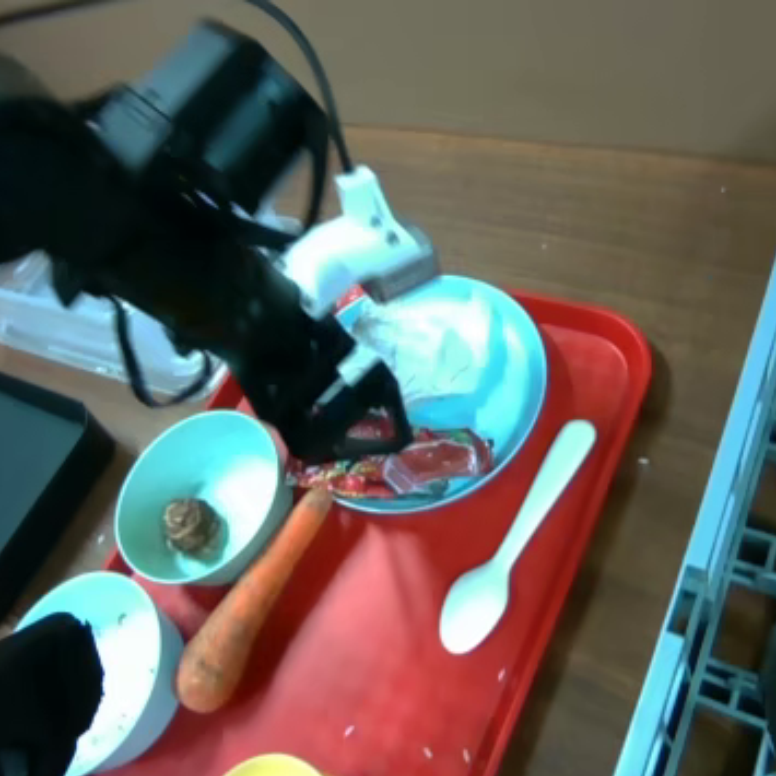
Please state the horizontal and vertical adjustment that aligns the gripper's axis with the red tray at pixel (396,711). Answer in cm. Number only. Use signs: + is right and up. [-1.7, -25.0]
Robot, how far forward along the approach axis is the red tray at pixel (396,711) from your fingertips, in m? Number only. 0.209
